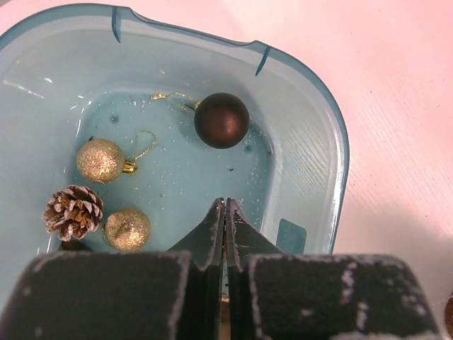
Is the matte dark bauble @ (221,120)'s pixel column index in the image lower than the glittery gold bauble @ (100,160)'s?
No
Suppose the frosted pine cone @ (73,211) leans over sideways onto the matte dark bauble @ (221,120). Which side of the frosted pine cone @ (73,211) should be propped, left or right, camera's view?
Right
To tow the frosted pine cone @ (73,211) closer to the centre of the photo, which side of it should the rope be tied to, left or right?
Right
If the left and right halves of the photo were swapped, would the glittery gold bauble @ (100,160) end up in the left half?
No
